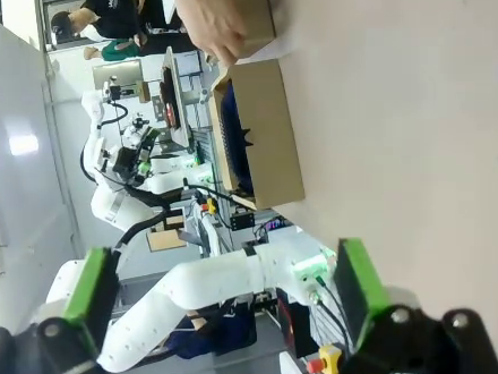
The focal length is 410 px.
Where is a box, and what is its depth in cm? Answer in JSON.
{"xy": [262, 102], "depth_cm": 64.8}
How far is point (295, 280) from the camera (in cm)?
91.8
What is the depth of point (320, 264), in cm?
90.8
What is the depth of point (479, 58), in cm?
24.5
